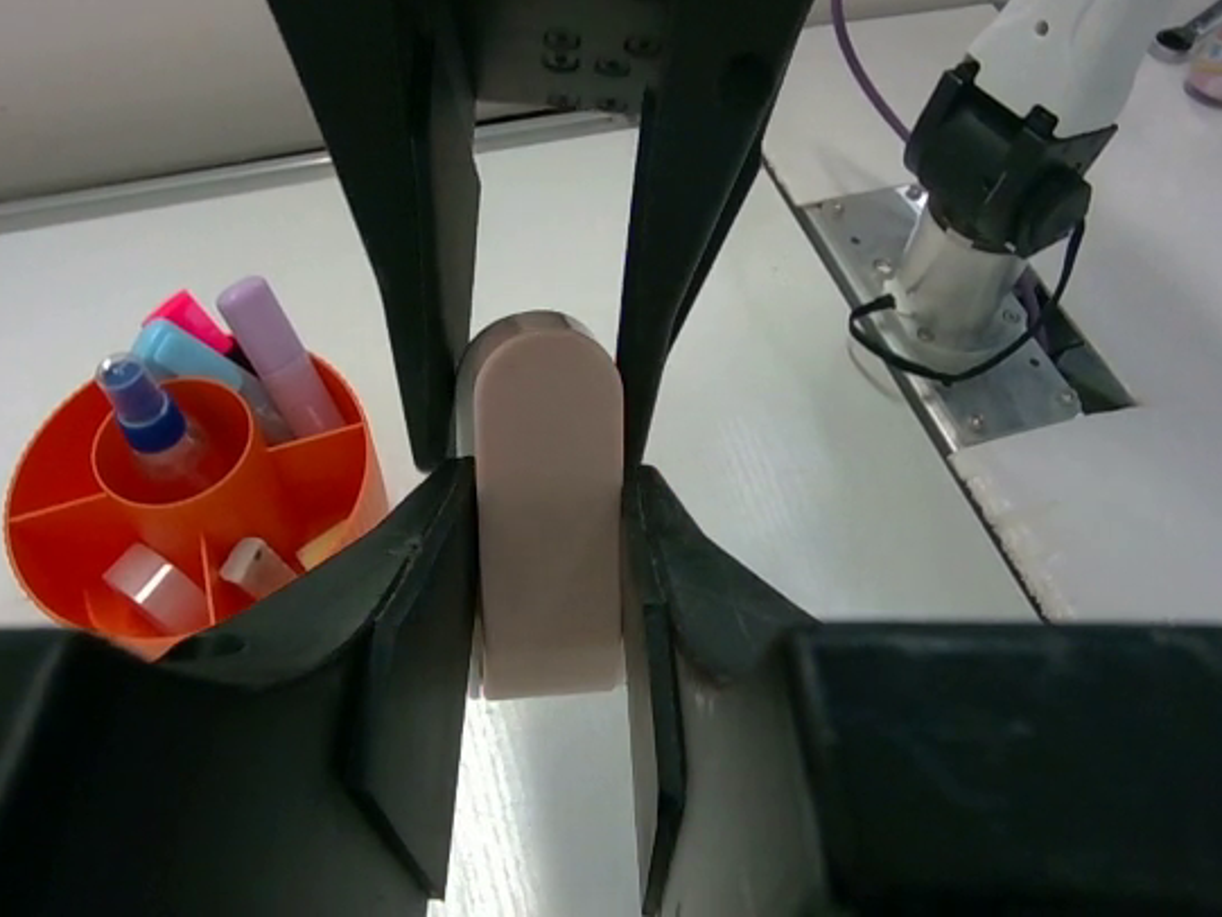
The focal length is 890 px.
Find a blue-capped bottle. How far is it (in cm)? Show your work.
Position in the image: (166, 441)
Edges: (125, 438), (180, 411)
Size in the image = √((180 − 125)² + (438 − 411)²) = 61 px
Real size ≈ 2.2 cm
Depth = focal length × real size ÷ size in the image = 890 × 2.2 ÷ 61 = 32.1 cm
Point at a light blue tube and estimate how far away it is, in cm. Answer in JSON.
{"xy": [172, 353], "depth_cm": 36.0}
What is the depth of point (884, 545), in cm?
45.8
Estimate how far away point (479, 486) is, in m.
0.130
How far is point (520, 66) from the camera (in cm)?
15.5
